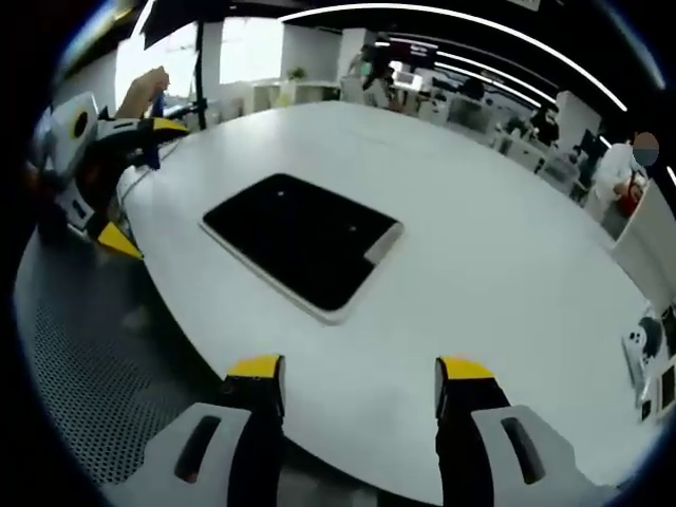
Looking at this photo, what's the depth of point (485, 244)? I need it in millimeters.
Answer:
Roughly 286 millimeters from the viewpoint.
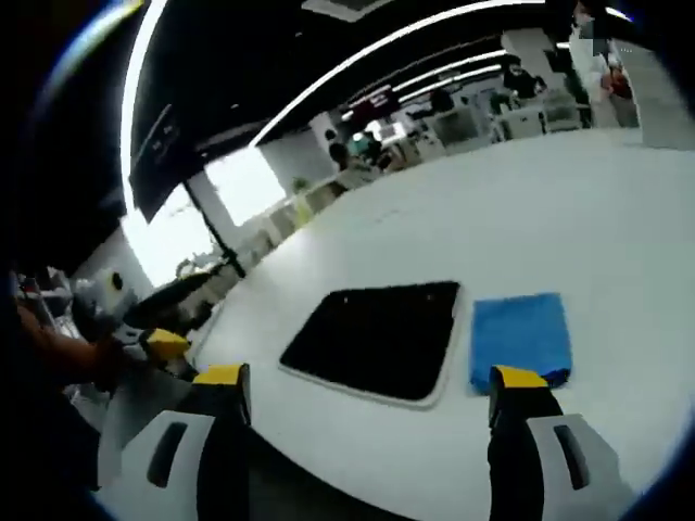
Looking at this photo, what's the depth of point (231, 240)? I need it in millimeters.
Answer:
Roughly 4382 millimeters from the viewpoint.
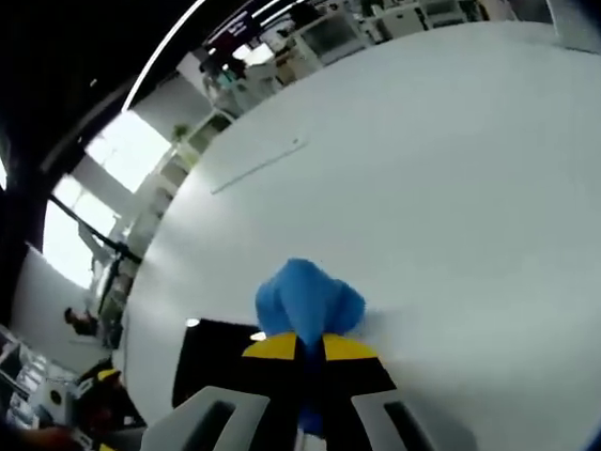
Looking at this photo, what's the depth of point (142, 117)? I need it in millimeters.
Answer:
Roughly 4058 millimeters from the viewpoint.
